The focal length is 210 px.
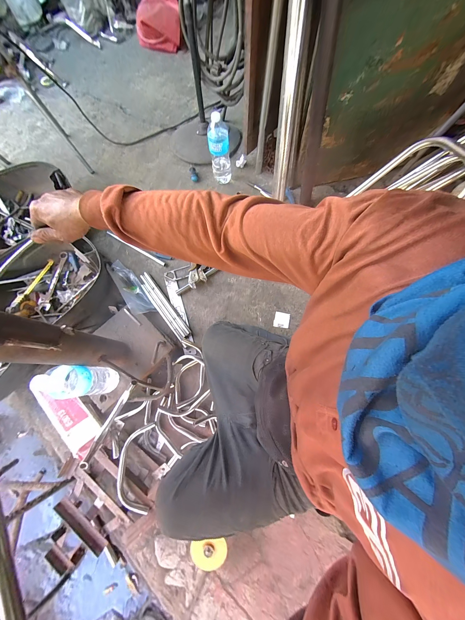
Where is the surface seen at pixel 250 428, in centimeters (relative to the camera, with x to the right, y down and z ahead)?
(4.1, 27.8, 49.1)

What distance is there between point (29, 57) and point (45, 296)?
1357 millimetres

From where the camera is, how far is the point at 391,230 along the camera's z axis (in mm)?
180

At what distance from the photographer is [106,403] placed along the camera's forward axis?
68.1 centimetres

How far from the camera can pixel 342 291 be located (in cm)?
23.5

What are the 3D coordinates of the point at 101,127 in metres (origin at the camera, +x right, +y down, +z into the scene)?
(-0.657, -0.917, 1.049)

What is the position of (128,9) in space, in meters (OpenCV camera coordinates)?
(-0.640, -1.855, 1.292)

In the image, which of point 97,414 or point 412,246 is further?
point 97,414

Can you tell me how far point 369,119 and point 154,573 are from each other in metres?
1.68

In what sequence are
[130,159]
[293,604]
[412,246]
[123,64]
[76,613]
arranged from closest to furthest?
1. [412,246]
2. [293,604]
3. [76,613]
4. [130,159]
5. [123,64]

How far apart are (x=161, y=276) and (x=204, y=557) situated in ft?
2.86

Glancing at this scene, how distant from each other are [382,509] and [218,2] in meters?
2.29

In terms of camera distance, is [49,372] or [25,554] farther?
[25,554]

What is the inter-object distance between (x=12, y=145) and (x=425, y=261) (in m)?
1.72

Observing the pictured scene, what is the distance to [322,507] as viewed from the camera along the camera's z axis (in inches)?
15.56

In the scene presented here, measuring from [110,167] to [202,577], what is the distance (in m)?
1.59

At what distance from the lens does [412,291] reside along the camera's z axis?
159 millimetres

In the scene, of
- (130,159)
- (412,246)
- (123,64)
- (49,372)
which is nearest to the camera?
(412,246)

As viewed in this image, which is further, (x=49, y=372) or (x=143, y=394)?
(x=143, y=394)

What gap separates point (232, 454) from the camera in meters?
0.46

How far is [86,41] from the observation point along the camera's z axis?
1248mm

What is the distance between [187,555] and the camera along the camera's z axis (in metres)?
0.61

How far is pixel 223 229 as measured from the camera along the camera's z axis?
0.30m
